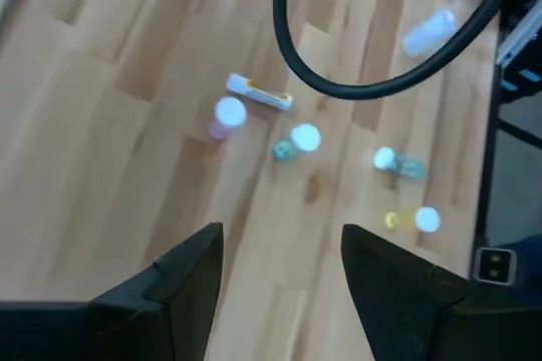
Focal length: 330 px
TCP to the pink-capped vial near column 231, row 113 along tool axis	0.198 m
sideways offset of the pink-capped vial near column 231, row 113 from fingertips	left 0.036 m
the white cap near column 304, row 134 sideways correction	right 0.033 m
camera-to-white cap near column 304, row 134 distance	0.311 m
